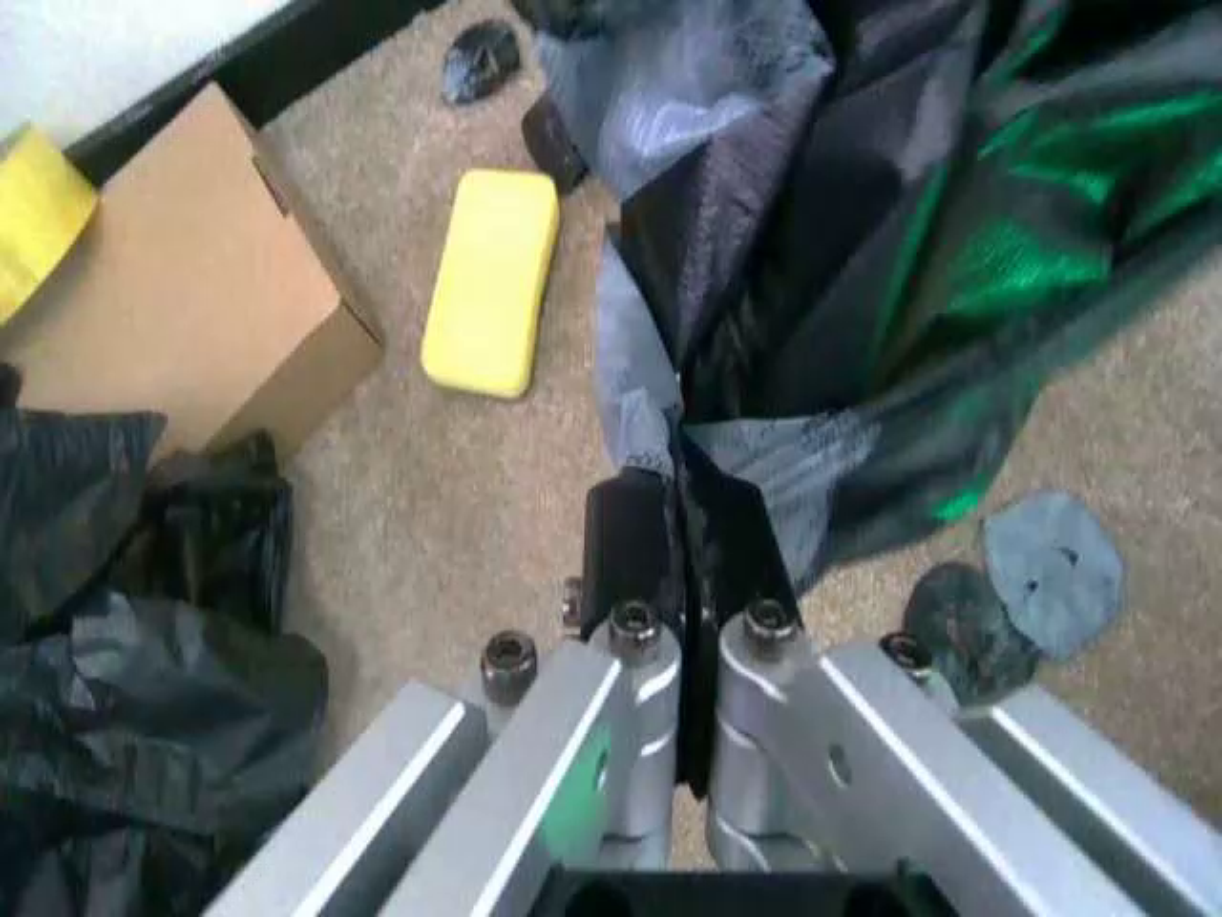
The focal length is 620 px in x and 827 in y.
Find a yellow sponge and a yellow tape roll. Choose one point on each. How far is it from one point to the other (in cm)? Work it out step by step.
Yellow sponge: at (482, 329), depth ≈ 37.9 cm
Yellow tape roll: at (48, 201), depth ≈ 38.0 cm
Gap in the image plane ≈ 28.0 cm
Depth gap = 38.0 - 37.9 = 0.1 cm
Straight-line distance = sqrt(gap in the image plane^2 + depth gap^2) = sqrt(28.0^2 + 0.1^2) = 28.0 cm
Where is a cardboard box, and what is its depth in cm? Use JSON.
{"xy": [197, 310], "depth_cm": 38.0}
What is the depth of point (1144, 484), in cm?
32.2
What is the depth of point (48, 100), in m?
0.418
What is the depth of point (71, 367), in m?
0.386
